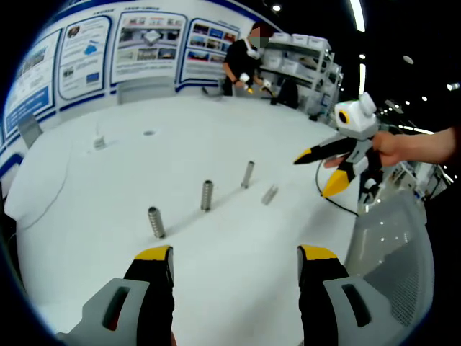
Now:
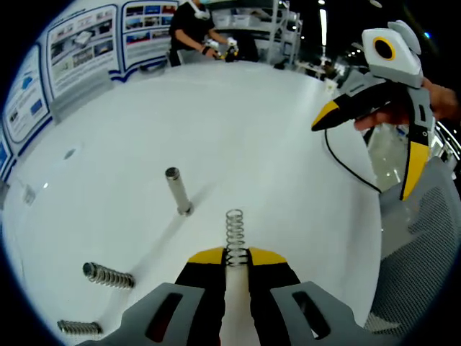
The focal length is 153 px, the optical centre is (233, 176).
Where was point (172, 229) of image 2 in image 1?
[236, 190]
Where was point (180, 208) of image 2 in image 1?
[243, 182]
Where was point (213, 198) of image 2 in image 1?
[257, 184]
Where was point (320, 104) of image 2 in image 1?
hidden
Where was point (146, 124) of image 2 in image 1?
[217, 138]
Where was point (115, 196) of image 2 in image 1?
[201, 168]
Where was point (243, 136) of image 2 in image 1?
[276, 163]
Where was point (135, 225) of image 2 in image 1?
[214, 184]
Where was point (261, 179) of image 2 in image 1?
[281, 184]
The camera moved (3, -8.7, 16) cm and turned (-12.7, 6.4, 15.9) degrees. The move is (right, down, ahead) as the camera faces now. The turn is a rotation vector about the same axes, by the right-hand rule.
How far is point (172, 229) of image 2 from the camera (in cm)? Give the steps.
Match in image 1: (236, 190)
Lens distortion: too large to triangulate
Depth by eye ~ 13.4 cm
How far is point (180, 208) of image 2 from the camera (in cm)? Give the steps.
Match in image 1: (243, 182)
Lens distortion: small
Without the rotation = (243, 182) rotated by (12.7, -6.4, -15.9) degrees = (223, 148)
Parallax in y = 148 - 208 = -60 px
Pixels from centre = 148 - 176 = -28 px
Depth = (focal length * move down - pixels from centre * move ahead) / parallax = (153 * (-8.7) - (-28) * 16) / (-60) = (-1331.1 - (-448)) / (-60) = -883.1 / (-60) = 14.7 cm
